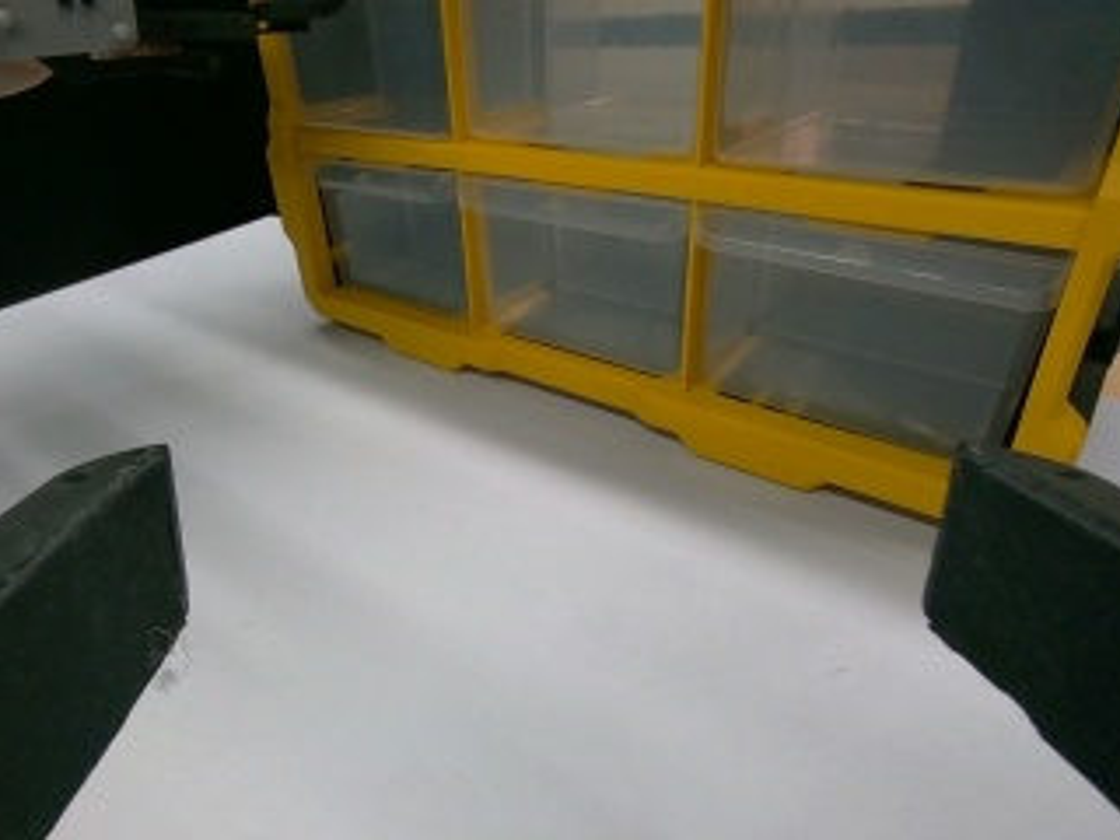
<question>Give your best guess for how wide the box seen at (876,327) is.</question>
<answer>10.9 cm</answer>
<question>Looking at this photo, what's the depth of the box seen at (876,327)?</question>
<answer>27.0 cm</answer>
